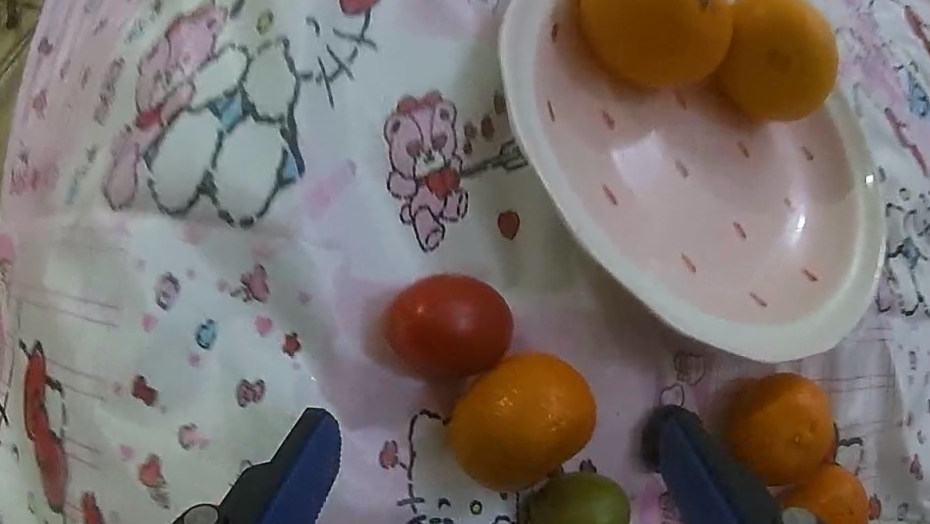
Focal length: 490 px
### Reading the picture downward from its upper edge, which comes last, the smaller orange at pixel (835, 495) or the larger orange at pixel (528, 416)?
the smaller orange

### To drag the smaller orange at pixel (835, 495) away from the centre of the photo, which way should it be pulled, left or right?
right

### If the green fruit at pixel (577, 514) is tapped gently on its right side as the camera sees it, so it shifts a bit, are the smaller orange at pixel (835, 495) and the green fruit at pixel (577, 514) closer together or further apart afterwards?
further apart

